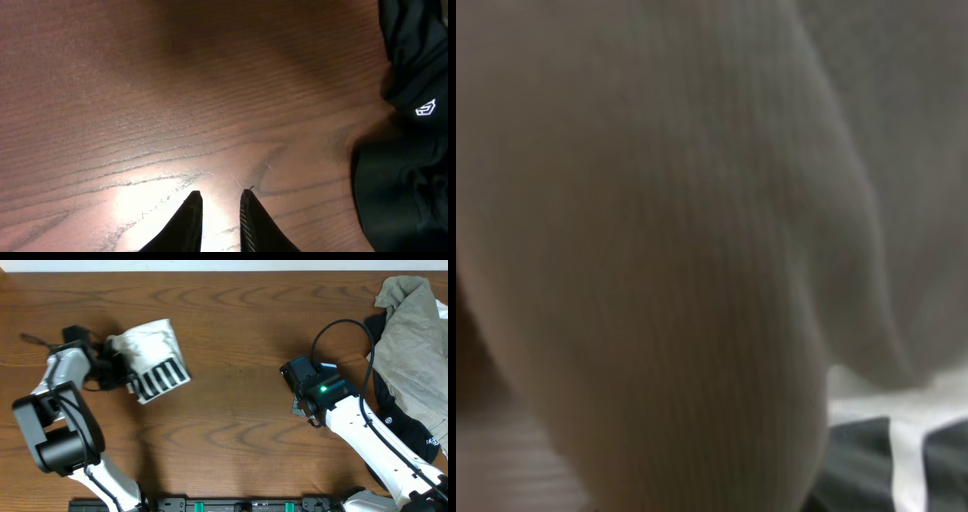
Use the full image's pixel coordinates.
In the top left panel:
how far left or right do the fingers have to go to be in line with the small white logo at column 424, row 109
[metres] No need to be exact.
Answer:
About 0.19 m to the right.
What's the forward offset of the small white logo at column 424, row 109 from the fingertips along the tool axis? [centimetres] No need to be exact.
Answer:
The small white logo at column 424, row 109: 13 cm.
